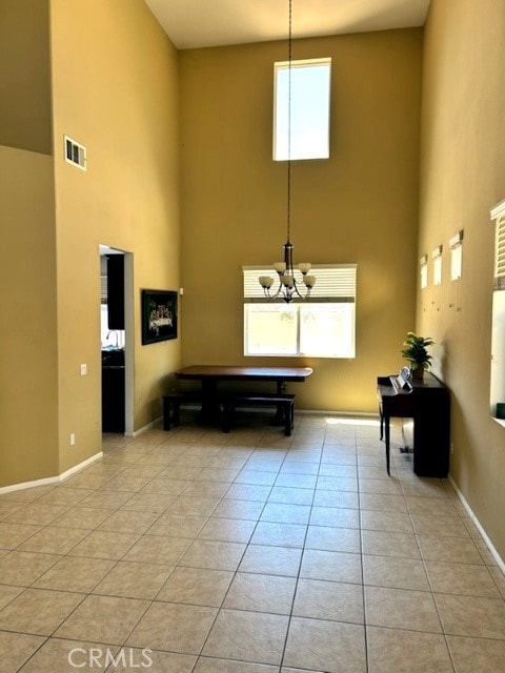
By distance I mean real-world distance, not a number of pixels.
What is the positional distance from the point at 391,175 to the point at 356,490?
4.82 metres

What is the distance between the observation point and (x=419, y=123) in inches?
270

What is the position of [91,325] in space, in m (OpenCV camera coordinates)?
(-1.76, -0.12, 5.05)

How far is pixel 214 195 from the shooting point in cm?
748

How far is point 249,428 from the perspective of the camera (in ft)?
21.6

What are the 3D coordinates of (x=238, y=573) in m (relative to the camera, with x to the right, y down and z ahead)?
(-0.09, 1.49, 2.92)

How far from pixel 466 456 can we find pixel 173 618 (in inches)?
107

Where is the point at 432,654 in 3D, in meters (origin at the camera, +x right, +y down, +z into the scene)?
(0.86, 1.52, 2.22)

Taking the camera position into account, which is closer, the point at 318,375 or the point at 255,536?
the point at 255,536

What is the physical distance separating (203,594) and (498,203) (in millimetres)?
3075

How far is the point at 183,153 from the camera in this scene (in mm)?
7562

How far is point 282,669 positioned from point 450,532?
1.90m

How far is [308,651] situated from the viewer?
2.24m

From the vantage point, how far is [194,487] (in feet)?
14.4

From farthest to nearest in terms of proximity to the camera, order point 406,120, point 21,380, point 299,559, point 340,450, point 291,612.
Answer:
1. point 406,120
2. point 340,450
3. point 21,380
4. point 299,559
5. point 291,612

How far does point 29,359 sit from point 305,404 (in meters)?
4.30

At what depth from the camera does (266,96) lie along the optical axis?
725 cm

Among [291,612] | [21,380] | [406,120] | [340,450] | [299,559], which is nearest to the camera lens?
[291,612]

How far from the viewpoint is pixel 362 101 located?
7004 millimetres

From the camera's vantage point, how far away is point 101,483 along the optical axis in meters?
4.49

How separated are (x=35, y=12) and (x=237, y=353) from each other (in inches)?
195

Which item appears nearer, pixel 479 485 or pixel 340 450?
pixel 479 485

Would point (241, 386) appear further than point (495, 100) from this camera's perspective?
Yes
